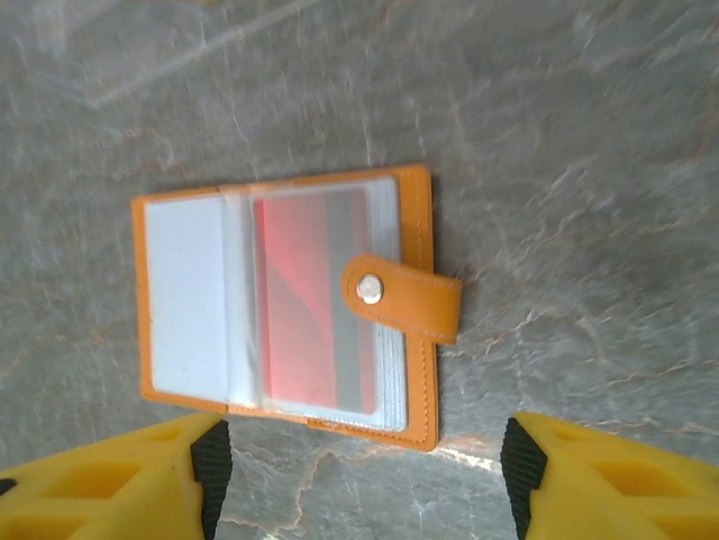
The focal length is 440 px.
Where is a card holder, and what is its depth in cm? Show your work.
Location: (258, 326)
Edge pixels: (293, 179), (304, 422)
Size in pixels = sqrt((304 - 293)^2 + (422 - 179)^2) = 243 px
True size: about 10.3 cm
Depth = focal length * true size / size in pixels = 440 * 10.3 / 243 = 18.7 cm
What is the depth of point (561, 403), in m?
0.141
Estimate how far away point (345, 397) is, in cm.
17.1
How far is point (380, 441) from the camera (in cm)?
17.0
